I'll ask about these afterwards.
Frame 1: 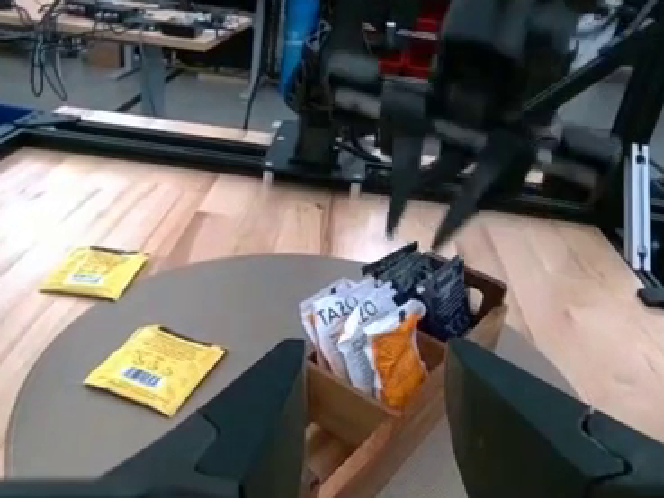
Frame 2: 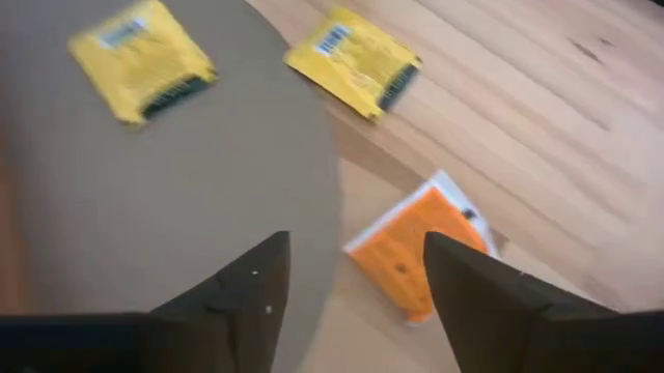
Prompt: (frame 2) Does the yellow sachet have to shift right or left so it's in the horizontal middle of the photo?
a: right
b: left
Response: a

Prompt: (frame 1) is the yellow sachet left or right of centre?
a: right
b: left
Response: b

